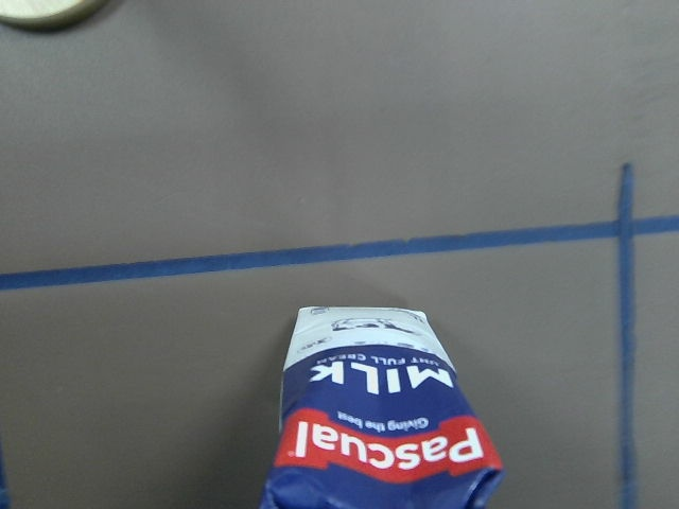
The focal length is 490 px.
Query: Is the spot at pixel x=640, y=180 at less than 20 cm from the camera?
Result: No.
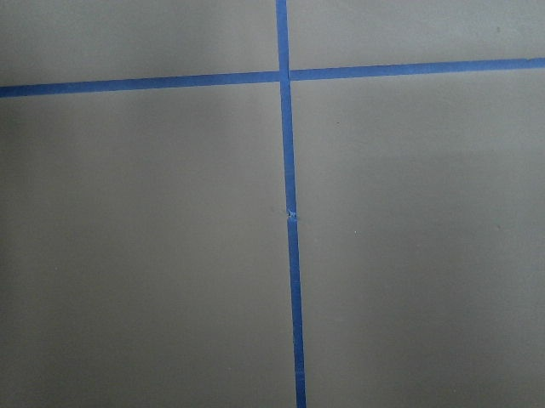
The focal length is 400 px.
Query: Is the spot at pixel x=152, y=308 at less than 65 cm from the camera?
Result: Yes.
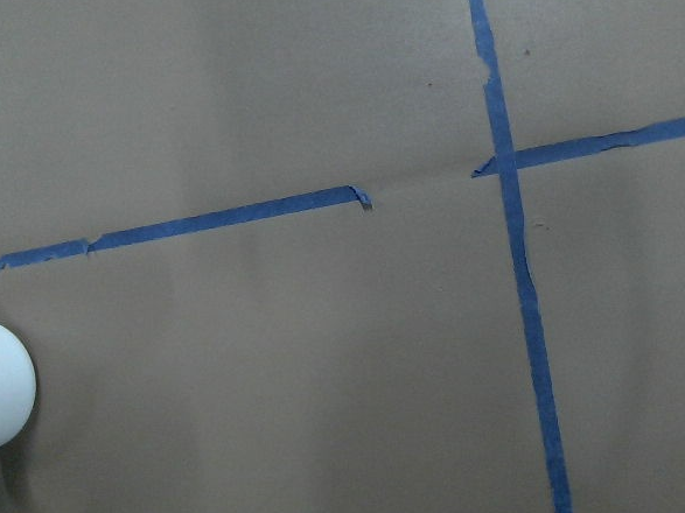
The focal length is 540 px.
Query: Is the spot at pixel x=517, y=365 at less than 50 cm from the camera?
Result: Yes.
